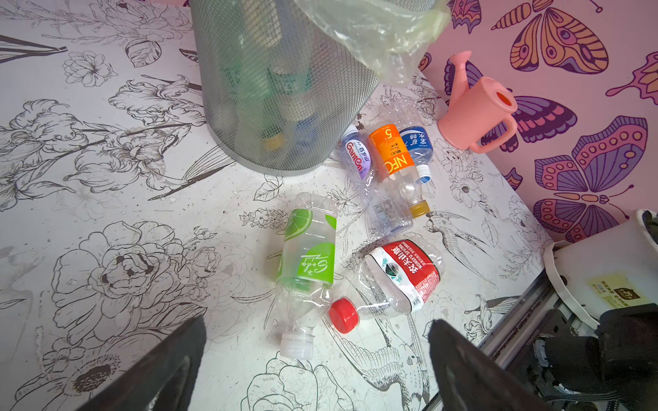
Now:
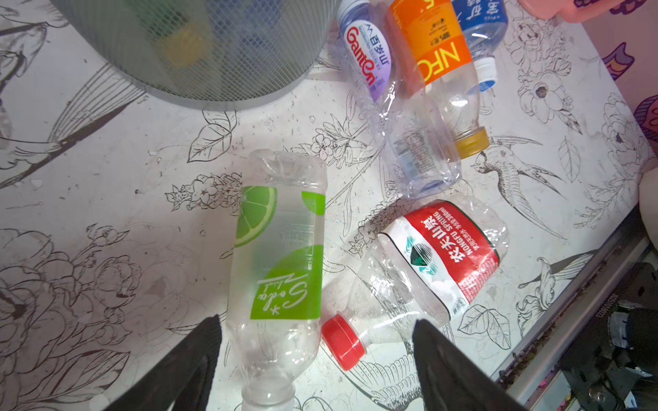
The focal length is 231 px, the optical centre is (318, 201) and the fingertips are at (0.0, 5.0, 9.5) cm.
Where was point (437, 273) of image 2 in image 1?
[402, 280]
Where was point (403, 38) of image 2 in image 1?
[377, 150]
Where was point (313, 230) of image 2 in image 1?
[331, 237]
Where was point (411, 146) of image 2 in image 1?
[384, 209]
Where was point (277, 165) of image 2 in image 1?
[309, 203]
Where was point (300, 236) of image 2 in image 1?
[324, 237]
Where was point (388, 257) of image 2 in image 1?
[371, 270]
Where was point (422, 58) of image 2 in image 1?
[387, 160]
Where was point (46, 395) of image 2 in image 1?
[154, 326]
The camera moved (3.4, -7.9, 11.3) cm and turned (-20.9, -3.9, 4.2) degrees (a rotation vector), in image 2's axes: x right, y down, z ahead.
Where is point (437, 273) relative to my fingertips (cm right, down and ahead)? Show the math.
Same point in image 1: (402, 280)
Lens distortion: small
Corrected for the turn = (402, 280) rotated by (20.9, 3.9, -4.2) degrees = (418, 187)
Shift in y = 187 - 273 = -86 px
Pixels from centre = 187 - 201 = -14 px
Depth = (focal length * move down - pixels from centre * move ahead) / shift = (231 * (-7.9) - (-14) * 11.3) / (-86) = (-1824.9 - (-158.2)) / (-86) = -1666.7 / (-86) = 19.4 cm
Right of the camera: about 10.1 cm
Down from the camera: about 5.7 cm
Offset = (right, down, depth) - fingertips = (10.1, 5.7, 19.4) - (0.0, 5.0, 9.5) = (10.1, 0.7, 9.9) cm
Between the fingers? no
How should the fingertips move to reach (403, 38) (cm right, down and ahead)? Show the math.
Same point in image 1: (377, 150)
Lens distortion: small
Corrected for the turn = (377, 150) rotated by (20.9, 3.9, -4.2) degrees = (398, 40)
Shift in x = 398 - 403 = -5 px, too small to triangulate
Depth: about 20.8 cm
Right of the camera: about 7.8 cm
Down from the camera: about -13.8 cm
Offset = (right, down, depth) - fingertips = (7.8, -13.8, 20.8) - (0.0, 5.0, 9.5) = (7.8, -18.8, 11.3) cm
Between the fingers? no
